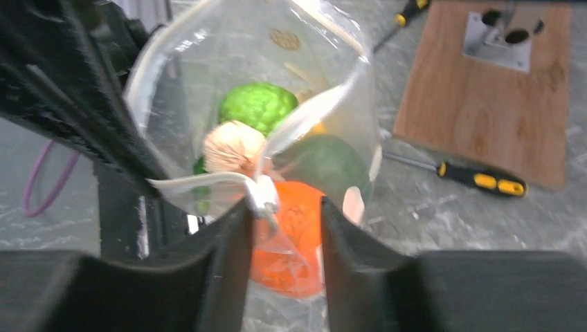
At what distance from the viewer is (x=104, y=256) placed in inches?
13.87

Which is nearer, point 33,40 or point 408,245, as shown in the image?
point 33,40

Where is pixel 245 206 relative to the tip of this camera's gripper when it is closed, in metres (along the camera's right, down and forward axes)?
(-0.017, -0.001, -0.023)

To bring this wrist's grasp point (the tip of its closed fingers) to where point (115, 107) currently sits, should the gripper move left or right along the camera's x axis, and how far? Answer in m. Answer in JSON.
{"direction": "left", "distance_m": 0.060}

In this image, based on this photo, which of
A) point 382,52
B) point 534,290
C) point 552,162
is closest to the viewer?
point 534,290

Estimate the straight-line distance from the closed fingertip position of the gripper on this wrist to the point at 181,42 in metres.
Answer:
0.143

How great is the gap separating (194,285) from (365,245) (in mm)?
47

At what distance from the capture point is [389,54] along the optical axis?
1.571 ft

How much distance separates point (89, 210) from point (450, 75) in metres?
0.531

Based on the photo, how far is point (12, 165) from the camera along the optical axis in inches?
15.88

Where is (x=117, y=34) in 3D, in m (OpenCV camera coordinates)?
(-0.195, -0.140, 0.319)

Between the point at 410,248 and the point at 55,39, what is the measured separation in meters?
0.366

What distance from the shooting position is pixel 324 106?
15.5cm

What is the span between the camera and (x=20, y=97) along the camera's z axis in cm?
9.3

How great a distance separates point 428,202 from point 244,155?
27.8 centimetres

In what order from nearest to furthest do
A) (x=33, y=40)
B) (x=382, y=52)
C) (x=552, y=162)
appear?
(x=33, y=40), (x=552, y=162), (x=382, y=52)

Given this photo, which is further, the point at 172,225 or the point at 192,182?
the point at 172,225

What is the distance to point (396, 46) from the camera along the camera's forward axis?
48.6cm

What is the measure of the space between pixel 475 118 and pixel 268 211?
0.399 meters

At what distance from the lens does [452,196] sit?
384 mm

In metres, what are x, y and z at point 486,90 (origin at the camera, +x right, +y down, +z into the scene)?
(0.274, -0.109, 0.434)

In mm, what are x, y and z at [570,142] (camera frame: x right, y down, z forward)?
(379, -31, 414)

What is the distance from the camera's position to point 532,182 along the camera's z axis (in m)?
0.384

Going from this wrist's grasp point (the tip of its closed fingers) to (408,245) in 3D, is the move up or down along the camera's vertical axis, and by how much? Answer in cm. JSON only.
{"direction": "down", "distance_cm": 7.8}

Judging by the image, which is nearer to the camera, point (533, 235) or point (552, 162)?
point (533, 235)

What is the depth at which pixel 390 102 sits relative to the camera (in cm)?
44.2

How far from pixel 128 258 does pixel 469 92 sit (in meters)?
0.504
